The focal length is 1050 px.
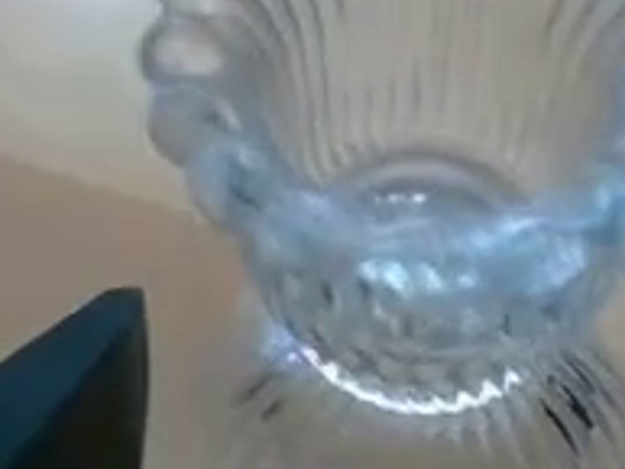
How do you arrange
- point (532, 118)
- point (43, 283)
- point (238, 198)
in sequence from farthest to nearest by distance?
point (43, 283)
point (532, 118)
point (238, 198)

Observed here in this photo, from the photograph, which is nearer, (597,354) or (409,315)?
(409,315)

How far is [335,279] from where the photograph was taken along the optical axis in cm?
10.5

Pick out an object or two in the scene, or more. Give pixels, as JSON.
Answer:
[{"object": "clear glass holder", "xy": [419, 237]}]

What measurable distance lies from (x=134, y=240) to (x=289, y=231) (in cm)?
7.1

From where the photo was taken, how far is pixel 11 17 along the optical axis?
200mm

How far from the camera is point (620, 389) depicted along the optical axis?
14.1 centimetres

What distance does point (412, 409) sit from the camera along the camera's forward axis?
0.14 meters

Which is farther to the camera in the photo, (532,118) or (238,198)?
(532,118)

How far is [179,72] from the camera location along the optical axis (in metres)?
0.11

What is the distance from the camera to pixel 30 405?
0.08m

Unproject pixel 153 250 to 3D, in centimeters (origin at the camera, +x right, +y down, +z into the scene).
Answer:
(-2.5, 0.2, 16.8)

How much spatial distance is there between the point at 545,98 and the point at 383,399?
44 millimetres

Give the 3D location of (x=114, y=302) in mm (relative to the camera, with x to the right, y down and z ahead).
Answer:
(-19, 6, 102)

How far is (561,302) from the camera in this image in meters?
0.10

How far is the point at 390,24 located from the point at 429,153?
1.7 cm

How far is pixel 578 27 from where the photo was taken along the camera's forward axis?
11.7cm

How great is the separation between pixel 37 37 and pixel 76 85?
1.6cm
